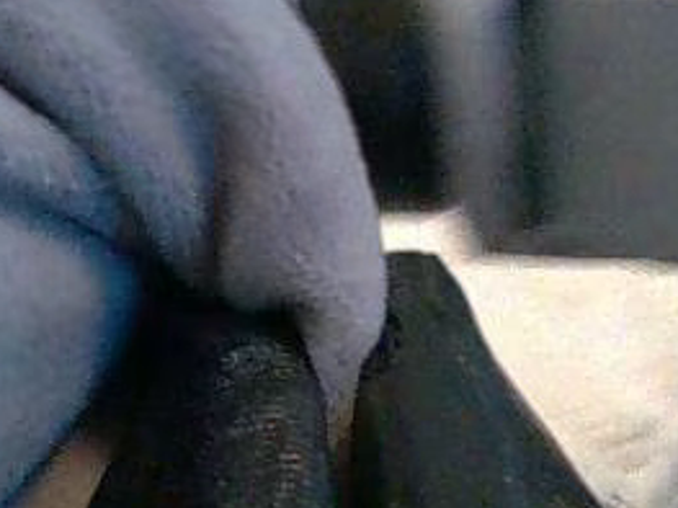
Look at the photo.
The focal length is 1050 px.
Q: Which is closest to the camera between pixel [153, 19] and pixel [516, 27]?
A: Pixel [153, 19]
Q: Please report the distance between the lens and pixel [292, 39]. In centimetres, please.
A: 7.6 cm
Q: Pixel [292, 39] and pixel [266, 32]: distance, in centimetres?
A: 0.2 cm
